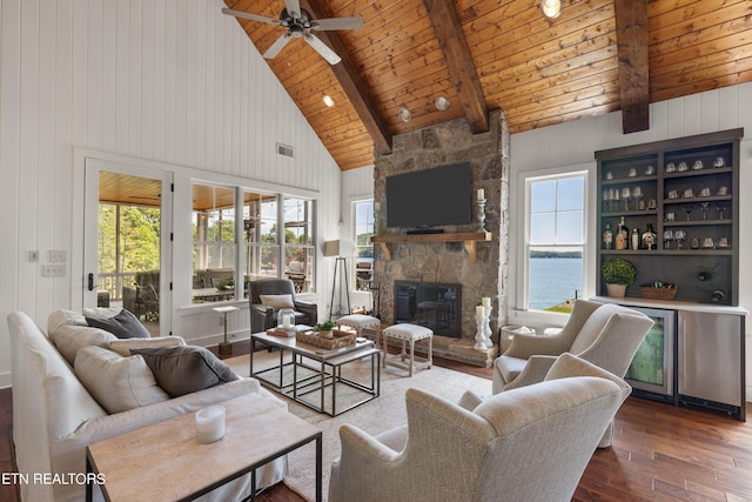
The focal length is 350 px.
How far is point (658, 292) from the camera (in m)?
3.57
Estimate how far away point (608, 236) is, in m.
3.92
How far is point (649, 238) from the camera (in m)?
3.67
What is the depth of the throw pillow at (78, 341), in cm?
206.2
